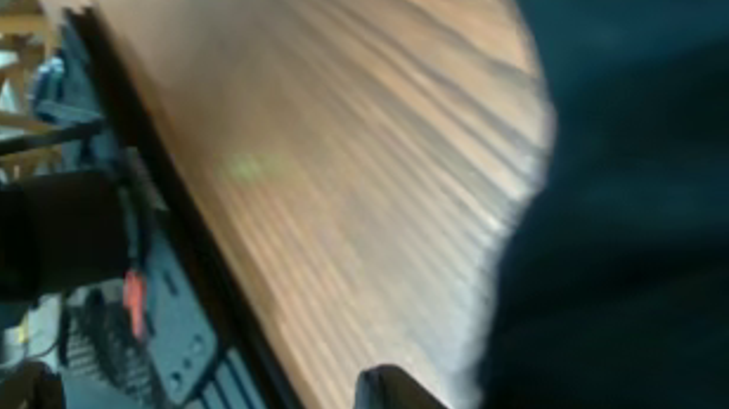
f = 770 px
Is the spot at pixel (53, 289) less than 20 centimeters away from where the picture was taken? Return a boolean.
false
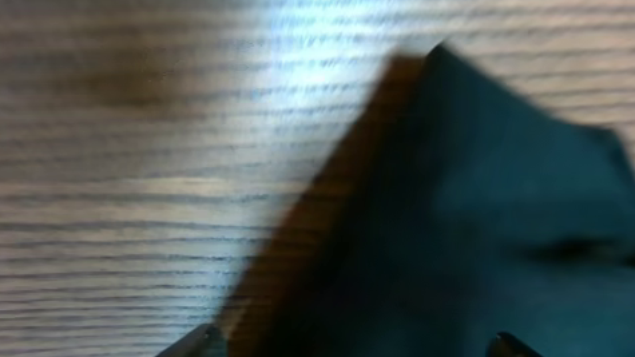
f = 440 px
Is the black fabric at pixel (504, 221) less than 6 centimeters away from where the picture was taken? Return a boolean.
false
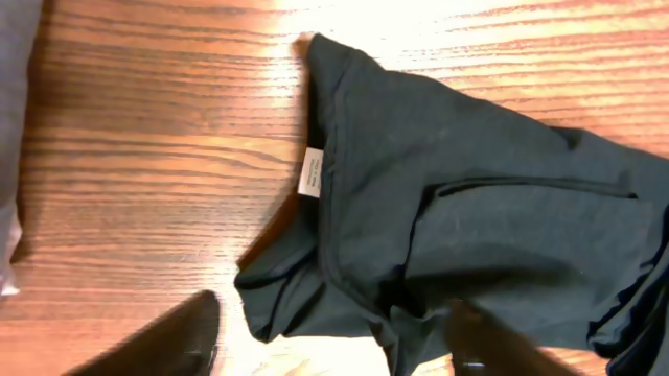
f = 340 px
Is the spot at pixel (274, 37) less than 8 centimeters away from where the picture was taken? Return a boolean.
false
